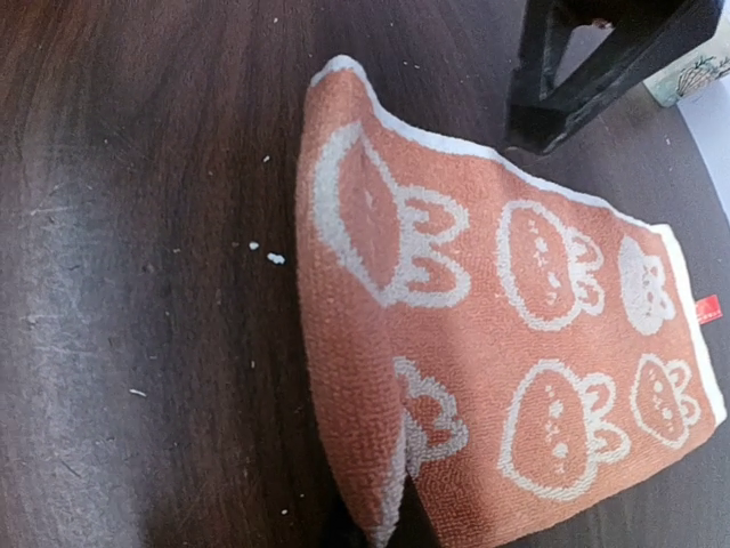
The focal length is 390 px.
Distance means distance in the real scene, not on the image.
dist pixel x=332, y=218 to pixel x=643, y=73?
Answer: 94 mm
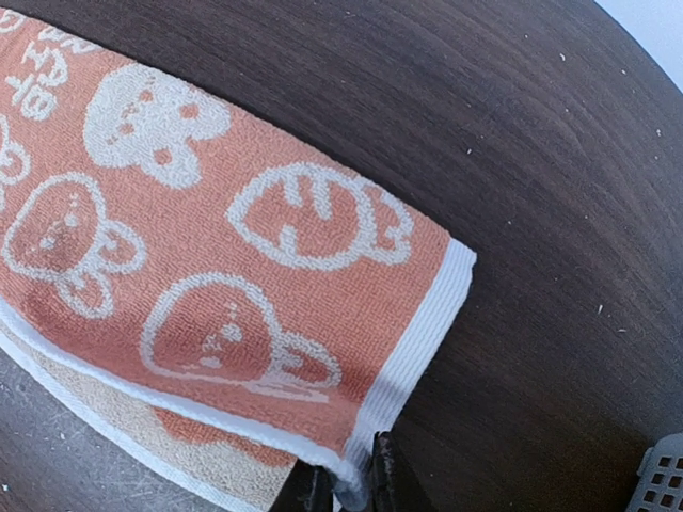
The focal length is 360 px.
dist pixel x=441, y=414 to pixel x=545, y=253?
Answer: 89 mm
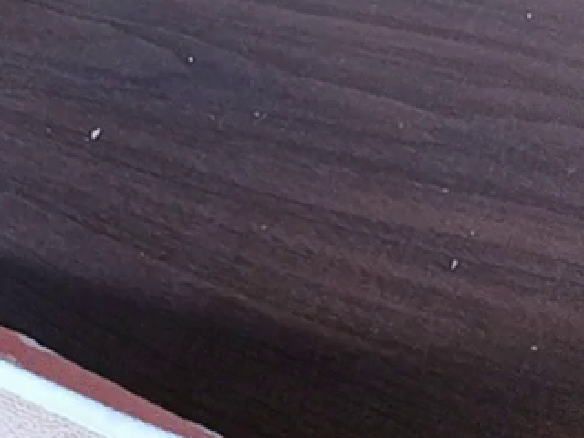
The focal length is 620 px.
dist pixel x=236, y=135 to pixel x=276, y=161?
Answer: 22 mm
